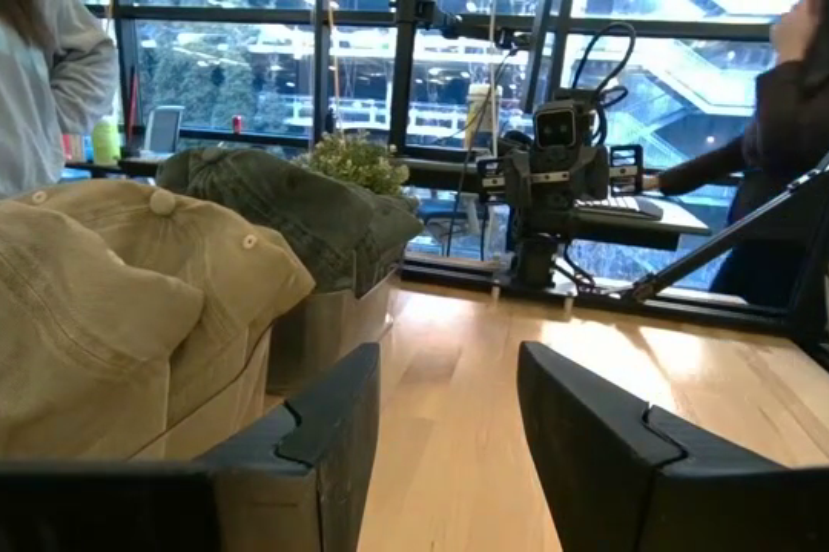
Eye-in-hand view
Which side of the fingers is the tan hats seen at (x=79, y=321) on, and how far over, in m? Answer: 0.146 left
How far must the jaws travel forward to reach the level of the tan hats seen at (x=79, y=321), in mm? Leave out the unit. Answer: 90
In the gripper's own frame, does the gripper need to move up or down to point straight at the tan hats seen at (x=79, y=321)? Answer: down
